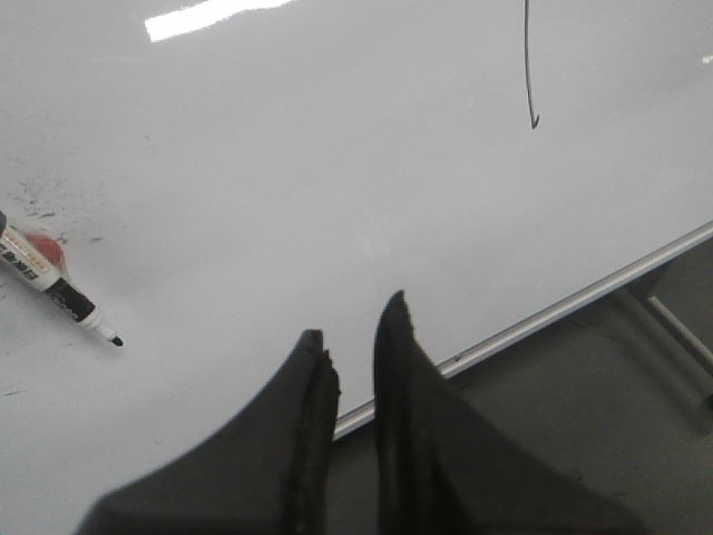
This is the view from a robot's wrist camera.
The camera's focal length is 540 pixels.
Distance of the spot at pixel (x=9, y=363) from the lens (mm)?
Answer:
349 millimeters.
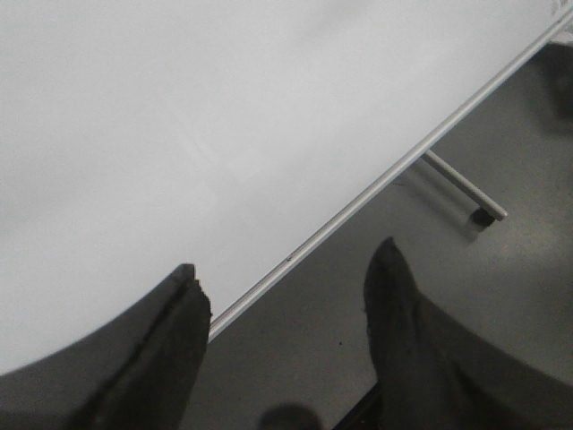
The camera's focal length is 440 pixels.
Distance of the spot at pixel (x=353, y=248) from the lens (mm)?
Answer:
1237 millimeters.
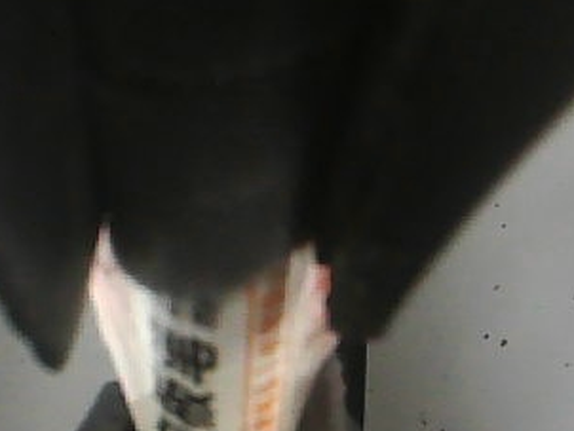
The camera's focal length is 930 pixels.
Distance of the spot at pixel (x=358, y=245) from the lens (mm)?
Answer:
68 millimeters.
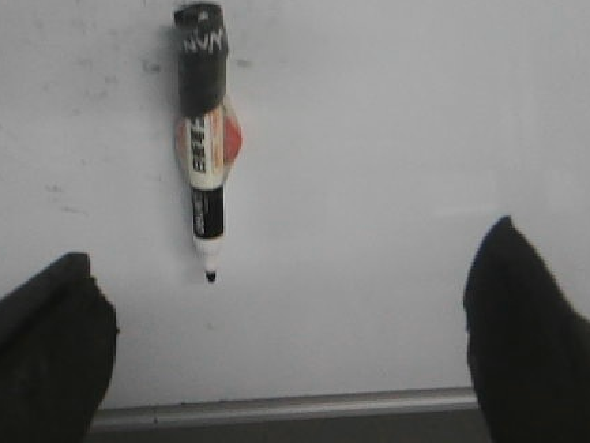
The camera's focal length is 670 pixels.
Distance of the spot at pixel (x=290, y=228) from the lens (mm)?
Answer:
339 millimeters.
